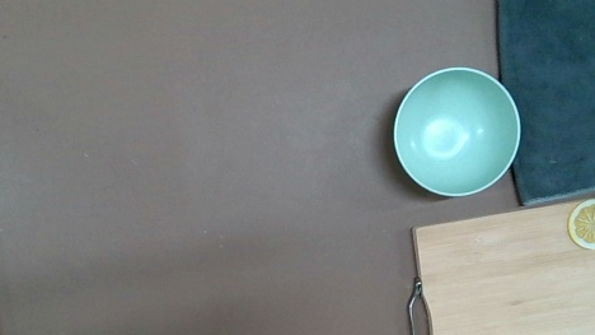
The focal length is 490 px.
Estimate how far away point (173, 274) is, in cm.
58.5
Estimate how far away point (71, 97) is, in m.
0.56
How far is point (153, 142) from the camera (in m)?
0.57
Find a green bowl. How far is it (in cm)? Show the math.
Location: (457, 125)
Endpoints: (457, 68), (457, 195)
Span in pixels = 195 - 68 = 127 px
Actual span: about 13.5 cm
Distance from the camera = focal length * actual span / span in pixels = 490 * 13.5 / 127 = 52.1 cm
